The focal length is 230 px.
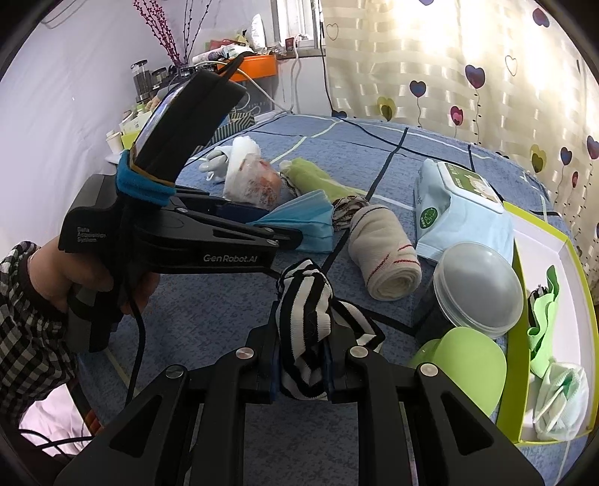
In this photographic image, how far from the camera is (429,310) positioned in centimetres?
12.7

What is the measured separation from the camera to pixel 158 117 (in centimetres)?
8.6

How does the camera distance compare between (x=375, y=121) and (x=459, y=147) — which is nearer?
(x=459, y=147)

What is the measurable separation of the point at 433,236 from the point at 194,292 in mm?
189

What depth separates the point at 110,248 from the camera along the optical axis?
0.270 ft

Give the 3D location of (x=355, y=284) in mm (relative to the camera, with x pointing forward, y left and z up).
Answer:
(169, -44, -26)

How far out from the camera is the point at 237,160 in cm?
24.4

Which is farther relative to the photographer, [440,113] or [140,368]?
[440,113]

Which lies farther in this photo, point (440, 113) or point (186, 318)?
point (440, 113)

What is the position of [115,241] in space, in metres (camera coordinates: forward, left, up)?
(0.083, 0.085, 0.004)

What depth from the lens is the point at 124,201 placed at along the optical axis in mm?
86

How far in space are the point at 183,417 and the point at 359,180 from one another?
289mm

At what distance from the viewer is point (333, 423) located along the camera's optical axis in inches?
3.93

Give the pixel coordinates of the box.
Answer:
(517, 269)

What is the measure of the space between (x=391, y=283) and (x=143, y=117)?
518 millimetres

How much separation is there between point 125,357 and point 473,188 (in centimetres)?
30.9

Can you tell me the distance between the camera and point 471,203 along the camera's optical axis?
0.14 meters

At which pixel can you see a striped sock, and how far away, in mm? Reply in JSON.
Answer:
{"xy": [305, 329], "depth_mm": 85}

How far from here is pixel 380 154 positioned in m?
0.33
